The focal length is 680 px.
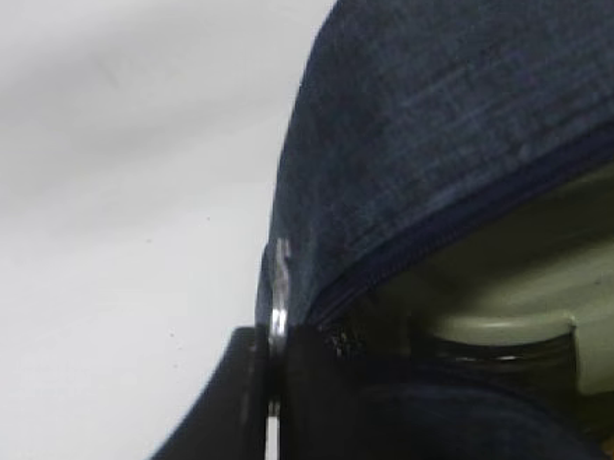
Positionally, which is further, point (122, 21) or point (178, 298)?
point (122, 21)

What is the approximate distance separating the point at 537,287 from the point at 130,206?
0.643 ft

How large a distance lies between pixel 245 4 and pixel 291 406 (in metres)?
0.36

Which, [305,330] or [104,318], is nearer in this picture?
[305,330]

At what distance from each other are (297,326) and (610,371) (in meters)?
0.12

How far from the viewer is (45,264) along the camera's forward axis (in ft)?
0.99

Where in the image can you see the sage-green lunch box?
[572, 290]

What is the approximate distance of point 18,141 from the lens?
0.34 meters

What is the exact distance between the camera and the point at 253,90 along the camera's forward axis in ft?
1.21

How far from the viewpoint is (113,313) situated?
0.957ft

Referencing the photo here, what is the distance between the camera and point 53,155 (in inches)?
13.34

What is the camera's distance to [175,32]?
0.39 m

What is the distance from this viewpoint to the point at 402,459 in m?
0.08

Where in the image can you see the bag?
(459,80)

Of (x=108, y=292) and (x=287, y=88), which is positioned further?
(x=287, y=88)

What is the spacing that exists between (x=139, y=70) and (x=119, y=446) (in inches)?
8.12

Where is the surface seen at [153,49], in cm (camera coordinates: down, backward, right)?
(-10.2, -38.5, -8.7)

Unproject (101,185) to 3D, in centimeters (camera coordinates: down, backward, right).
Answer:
(-2.2, -32.9, -10.0)

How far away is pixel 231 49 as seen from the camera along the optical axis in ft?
1.27
